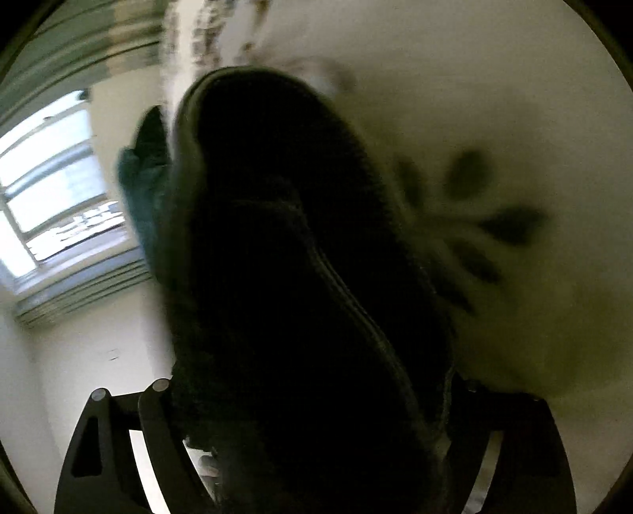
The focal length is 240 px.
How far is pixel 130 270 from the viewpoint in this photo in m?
1.71

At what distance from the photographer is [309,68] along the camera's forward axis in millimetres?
78

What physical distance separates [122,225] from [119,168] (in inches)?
38.51

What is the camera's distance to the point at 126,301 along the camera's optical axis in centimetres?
177.1

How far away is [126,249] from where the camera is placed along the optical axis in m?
1.63

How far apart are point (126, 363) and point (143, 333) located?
0.35 metres

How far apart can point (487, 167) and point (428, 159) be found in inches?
0.72

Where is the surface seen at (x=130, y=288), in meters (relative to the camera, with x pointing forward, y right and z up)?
(1.734, -1.681, -0.197)

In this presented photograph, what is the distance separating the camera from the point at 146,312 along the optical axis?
1.93 metres

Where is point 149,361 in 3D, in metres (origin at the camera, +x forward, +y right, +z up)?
(1.664, -1.476, -0.840)

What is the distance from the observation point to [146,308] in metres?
1.95

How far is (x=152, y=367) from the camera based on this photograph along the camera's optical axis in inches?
64.91

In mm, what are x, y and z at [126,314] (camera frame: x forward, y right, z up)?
(1839, -1879, -473)

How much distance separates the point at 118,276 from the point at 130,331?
549 millimetres

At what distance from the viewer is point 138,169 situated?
799mm

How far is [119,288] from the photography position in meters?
1.64

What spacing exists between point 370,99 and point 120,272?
2.39m
